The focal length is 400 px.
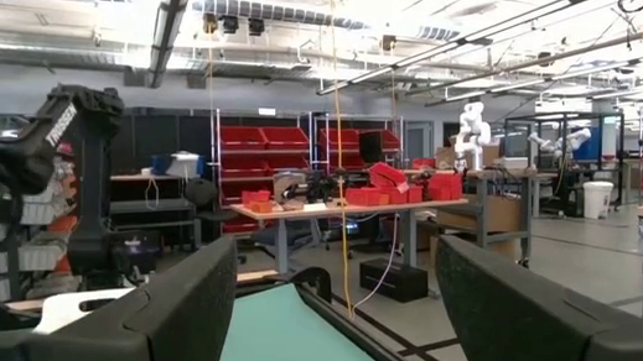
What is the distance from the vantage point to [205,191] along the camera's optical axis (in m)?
3.608

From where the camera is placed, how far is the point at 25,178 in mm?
469

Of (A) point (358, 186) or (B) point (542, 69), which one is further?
(B) point (542, 69)

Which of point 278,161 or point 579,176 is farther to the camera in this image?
point 579,176

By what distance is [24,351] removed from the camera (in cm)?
3.3

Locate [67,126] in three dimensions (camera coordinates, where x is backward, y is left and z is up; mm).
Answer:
(-582, 386, 82)

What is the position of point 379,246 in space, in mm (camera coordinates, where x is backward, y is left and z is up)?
(-3921, -554, -642)

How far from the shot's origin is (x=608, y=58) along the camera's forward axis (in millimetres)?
4858

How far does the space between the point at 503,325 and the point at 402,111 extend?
5.131 metres

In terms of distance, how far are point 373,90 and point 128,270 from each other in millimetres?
4629

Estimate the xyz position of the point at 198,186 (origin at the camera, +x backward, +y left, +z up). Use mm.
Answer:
(-3601, 1124, -51)

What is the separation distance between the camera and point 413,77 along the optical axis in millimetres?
5003

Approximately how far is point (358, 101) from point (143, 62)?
8.268ft

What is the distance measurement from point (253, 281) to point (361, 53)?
4.376 m

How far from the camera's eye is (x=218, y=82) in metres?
4.722

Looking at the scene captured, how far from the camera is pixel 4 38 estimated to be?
3.676 meters

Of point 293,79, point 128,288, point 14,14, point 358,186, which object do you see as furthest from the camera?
point 293,79

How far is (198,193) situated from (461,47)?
3.525 metres

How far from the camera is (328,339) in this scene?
61.6cm

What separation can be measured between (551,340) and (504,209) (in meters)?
3.753

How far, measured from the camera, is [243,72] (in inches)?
184.55

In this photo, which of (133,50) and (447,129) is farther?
(447,129)

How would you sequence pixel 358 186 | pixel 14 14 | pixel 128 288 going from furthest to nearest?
1. pixel 14 14
2. pixel 358 186
3. pixel 128 288
